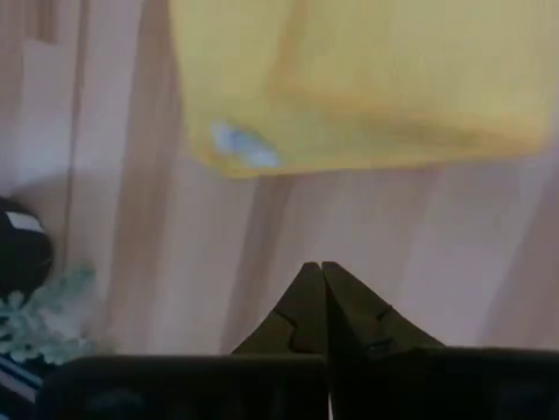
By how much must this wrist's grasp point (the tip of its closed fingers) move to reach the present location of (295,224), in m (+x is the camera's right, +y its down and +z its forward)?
(-0.002, -0.011, 0.097)

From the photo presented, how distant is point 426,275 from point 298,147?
9.1cm

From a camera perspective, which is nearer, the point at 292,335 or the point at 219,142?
the point at 292,335

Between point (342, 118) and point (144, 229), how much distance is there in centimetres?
14.0

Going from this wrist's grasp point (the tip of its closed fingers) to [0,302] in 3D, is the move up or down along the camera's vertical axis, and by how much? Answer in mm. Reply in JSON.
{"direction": "down", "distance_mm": 34}

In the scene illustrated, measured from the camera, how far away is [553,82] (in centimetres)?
15.6

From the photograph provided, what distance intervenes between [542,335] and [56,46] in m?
0.314

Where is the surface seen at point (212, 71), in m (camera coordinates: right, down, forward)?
(-0.036, -0.074, 0.204)

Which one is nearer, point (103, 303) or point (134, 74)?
point (134, 74)

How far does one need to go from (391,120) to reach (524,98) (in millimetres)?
55

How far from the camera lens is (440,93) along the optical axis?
0.171m

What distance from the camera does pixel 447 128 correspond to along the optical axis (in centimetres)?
17.2

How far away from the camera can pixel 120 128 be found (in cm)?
23.0

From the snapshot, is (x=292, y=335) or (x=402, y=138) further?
(x=402, y=138)

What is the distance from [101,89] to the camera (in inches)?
9.02

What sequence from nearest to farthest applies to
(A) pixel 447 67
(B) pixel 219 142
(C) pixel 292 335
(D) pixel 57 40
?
1. (C) pixel 292 335
2. (A) pixel 447 67
3. (B) pixel 219 142
4. (D) pixel 57 40

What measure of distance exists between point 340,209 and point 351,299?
119mm

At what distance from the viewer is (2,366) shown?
293mm

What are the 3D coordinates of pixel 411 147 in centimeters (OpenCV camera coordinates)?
(6.3, -2.9, 17.9)

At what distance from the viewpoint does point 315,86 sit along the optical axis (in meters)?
0.188

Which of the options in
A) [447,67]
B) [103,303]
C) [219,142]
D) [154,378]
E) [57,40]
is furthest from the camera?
[103,303]

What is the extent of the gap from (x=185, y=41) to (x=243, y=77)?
40 millimetres

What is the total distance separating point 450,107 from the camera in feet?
0.559

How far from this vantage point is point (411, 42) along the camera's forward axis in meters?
0.170

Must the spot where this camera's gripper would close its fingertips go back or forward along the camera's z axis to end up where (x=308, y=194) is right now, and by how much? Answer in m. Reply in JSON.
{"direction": "forward", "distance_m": 0.091}

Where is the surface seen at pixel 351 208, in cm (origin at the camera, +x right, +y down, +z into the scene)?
(3.7, -0.1, 19.4)

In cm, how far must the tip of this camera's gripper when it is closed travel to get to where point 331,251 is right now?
9.4
